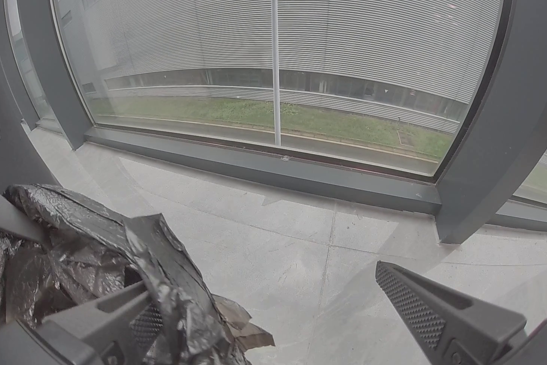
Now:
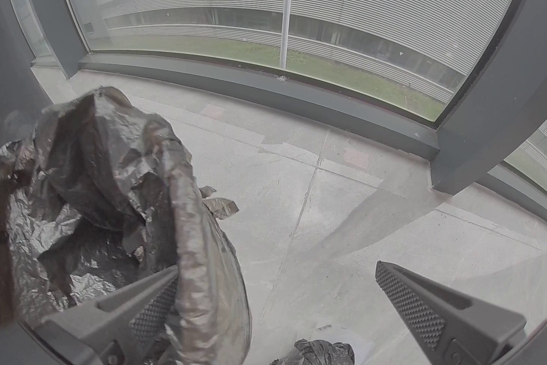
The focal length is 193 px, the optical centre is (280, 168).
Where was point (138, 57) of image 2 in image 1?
[142, 136]
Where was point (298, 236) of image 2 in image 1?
[321, 316]
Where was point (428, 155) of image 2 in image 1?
[431, 210]
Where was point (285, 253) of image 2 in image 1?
[311, 333]
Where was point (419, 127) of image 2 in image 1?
[419, 186]
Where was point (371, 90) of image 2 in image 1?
[370, 158]
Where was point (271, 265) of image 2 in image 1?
[300, 347]
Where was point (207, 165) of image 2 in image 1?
[225, 254]
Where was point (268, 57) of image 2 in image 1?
[269, 138]
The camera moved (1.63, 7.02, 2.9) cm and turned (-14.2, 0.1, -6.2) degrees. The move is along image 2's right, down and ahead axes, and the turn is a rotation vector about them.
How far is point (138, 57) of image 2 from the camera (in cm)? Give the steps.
Match in image 1: (142, 136)
Lens distortion: too large to triangulate
Depth ≈ 51.0 cm
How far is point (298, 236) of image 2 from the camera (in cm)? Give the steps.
Match in image 1: (321, 316)
Lens distortion: too large to triangulate
Depth ≈ 29.5 cm
